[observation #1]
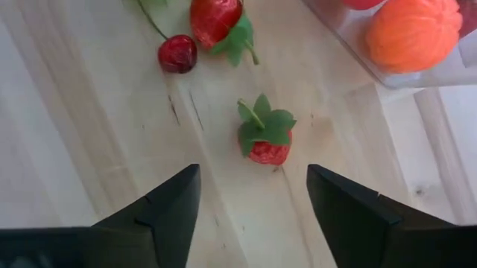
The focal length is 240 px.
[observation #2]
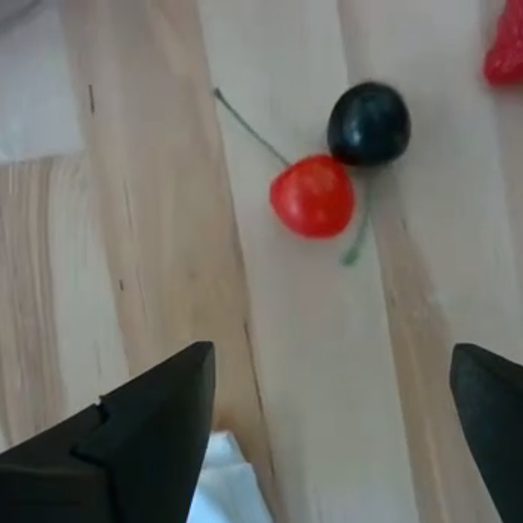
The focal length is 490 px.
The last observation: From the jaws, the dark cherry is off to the right as seen in the photo.
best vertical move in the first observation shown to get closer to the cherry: up
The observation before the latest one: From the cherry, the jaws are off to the right as seen in the photo.
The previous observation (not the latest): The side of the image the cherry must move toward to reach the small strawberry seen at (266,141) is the right.
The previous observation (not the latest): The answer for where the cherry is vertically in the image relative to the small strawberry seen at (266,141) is up.
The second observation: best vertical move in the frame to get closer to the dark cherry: up
